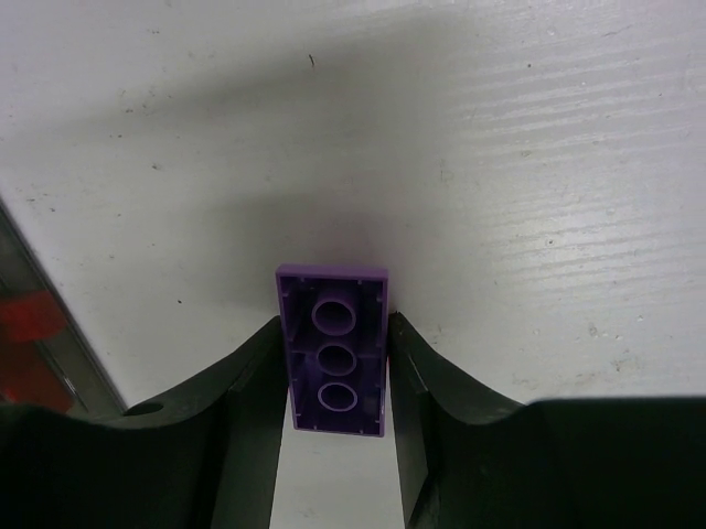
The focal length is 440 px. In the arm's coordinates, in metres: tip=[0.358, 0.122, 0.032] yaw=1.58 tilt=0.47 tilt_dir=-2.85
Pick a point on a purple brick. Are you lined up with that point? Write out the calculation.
Purple brick: pixel (332, 305)
Going straight down, the gripper lands at: (339, 323)
Error right in the image ≈ 0.000 m
Error up in the image ≈ 0.012 m
Image right, in the arm's axes = (cos(yaw), sin(yaw)) = (cos(1.58), sin(1.58)) = (-0.009, 1.000)
Image up, in the arm's axes = (-sin(yaw), cos(yaw)) = (-1.000, -0.009)
Move = error right · image right + error up · image up = 0.000 · (-0.009, 1.000) + 0.012 · (-1.000, -0.009) = (-0.012, 0.000) m
Goal = tip + move = (0.358, 0.122) + (-0.012, 0.000) = (0.346, 0.122) m
Length of the move = √((-0.012)² + 0.000²) = 0.012 m
Lined up (within 0.02 m)? 0.012 < 0.02, so yes
